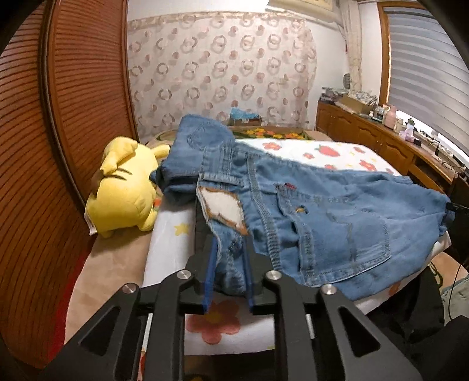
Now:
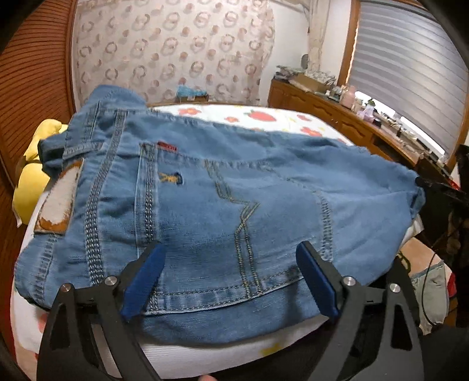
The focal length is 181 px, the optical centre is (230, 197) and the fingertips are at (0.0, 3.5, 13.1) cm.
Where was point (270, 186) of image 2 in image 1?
[354, 214]
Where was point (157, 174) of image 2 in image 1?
[292, 207]
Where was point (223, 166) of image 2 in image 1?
[324, 201]
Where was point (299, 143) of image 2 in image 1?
[364, 180]
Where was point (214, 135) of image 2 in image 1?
[312, 177]
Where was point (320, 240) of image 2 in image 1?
[383, 245]
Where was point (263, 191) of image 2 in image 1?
[352, 217]
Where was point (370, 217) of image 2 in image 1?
[410, 232]
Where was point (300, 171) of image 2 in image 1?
[367, 202]
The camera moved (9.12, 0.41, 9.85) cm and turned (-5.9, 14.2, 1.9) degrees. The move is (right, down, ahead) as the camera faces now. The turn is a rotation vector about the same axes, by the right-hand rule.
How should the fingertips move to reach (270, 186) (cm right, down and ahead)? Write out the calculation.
Same point in image 1: (354, 214)
Lens distortion: too large to triangulate
Estimated depth: about 18.2 cm
Right of the camera = (x - centre x) * depth / focal length = (270 - 230) * 18.2 / 181 = 4.0 cm
Down from the camera = (y - centre y) * depth / focal length = (186 - 197) * 18.2 / 181 = -1.1 cm
From the fingertips = (right, down, depth) - fingertips = (4.0, -1.1, 18.2) - (0.0, 3.5, 13.1) = (4.0, -4.6, 5.1) cm
Is that point where the fingertips would close? no
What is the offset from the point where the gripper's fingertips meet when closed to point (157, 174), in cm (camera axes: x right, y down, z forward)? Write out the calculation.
Same point in image 1: (292, 207)
Lens distortion: too large to triangulate
Estimated depth: about 14.9 cm
Right of the camera: about -6.4 cm
Down from the camera: about -2.0 cm
From the fingertips = (right, down, depth) - fingertips = (-6.4, -2.0, 14.9) - (0.0, 3.5, 13.1) = (-6.4, -5.5, 1.8) cm
Is that point where the fingertips would close? no
